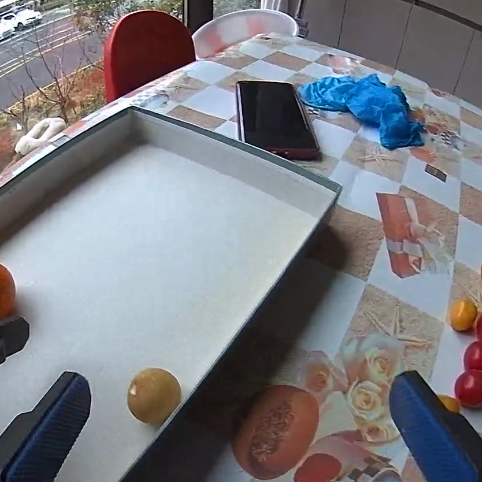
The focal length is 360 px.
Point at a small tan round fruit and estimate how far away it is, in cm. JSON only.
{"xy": [155, 394], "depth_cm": 15.5}
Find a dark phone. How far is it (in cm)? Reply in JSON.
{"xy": [271, 118], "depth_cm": 34.3}
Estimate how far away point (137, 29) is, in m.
0.78
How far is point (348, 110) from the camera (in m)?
0.39
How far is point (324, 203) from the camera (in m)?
0.25
